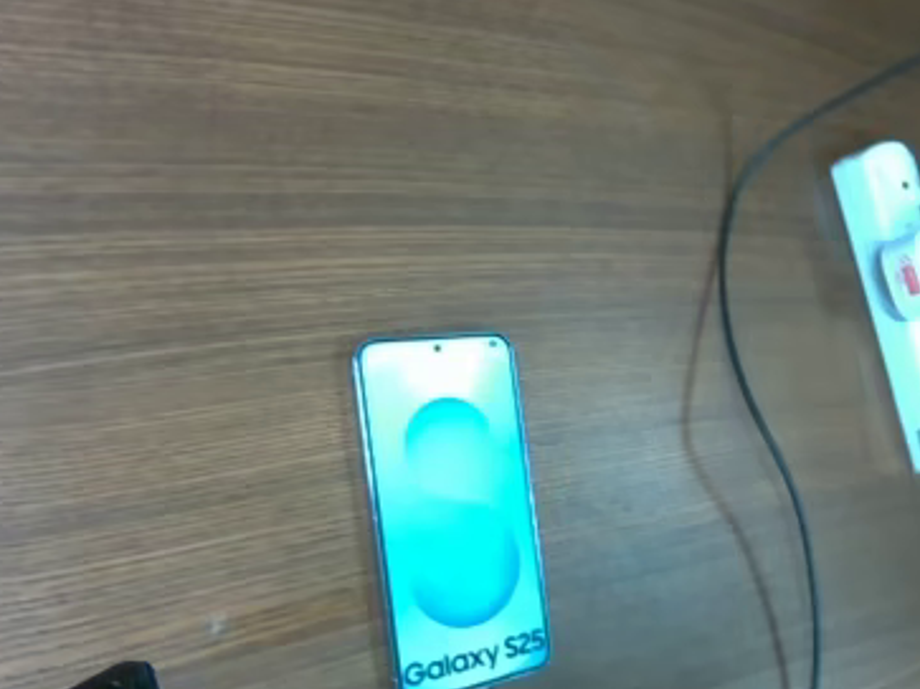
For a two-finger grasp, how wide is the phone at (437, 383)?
68 mm.
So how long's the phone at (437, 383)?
143 mm.
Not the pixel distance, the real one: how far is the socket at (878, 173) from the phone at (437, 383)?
307 mm.
